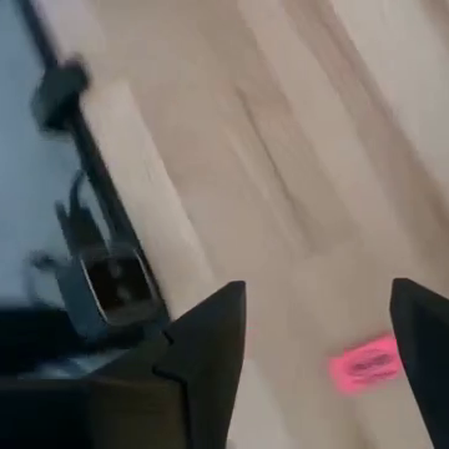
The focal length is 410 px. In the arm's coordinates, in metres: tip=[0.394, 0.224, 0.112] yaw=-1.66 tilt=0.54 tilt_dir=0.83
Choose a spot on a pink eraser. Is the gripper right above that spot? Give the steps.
Pink eraser: at (366, 366)
Where the gripper would land: (392, 253)
Error right in the picture ≈ -0.012 m
Error up in the picture ≈ -0.061 m
Picture right, in the arm's axes = (cos(yaw), sin(yaw)) = (cos(-1.66), sin(-1.66)) = (-0.089, -0.996)
Picture up, in the arm's axes = (-sin(yaw), cos(yaw)) = (0.996, -0.089)
Move = error right × picture right + error up × picture up = -0.012 × (-0.089, -0.996) + (-0.061) × (0.996, -0.089) = (-0.060, 0.017) m
Target = tip + move = (0.394, 0.224) + (-0.060, 0.017) = (0.334, 0.241) m
Distance to move = √((-0.060)² + 0.017²) = 0.062 m
Lined up (within 0.02 m)? 0.062 ≥ 0.02, so no
